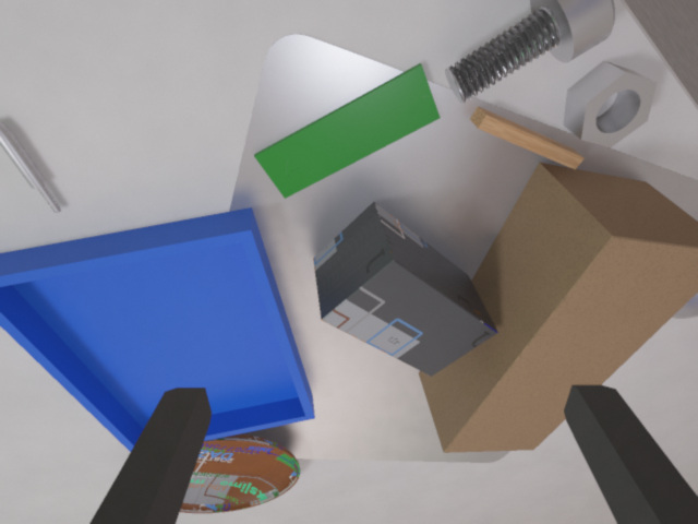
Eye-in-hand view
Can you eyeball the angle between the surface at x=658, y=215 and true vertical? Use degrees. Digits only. 0
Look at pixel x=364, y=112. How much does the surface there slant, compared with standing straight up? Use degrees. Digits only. 90
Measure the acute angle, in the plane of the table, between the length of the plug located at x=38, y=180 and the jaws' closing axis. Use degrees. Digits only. 84
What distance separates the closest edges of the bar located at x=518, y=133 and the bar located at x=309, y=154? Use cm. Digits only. 1.9
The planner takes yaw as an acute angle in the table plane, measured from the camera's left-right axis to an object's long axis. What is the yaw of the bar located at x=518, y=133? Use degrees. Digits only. 24
